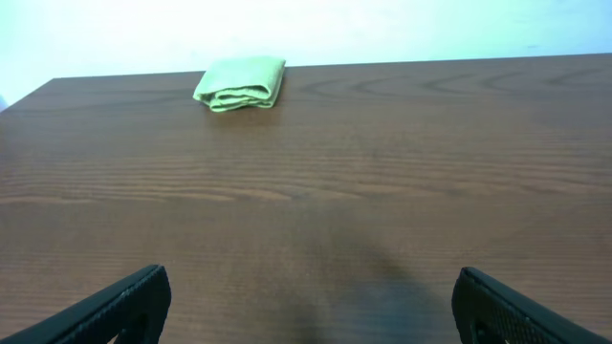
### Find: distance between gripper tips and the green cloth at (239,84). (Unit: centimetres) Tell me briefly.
roughly 40 centimeters

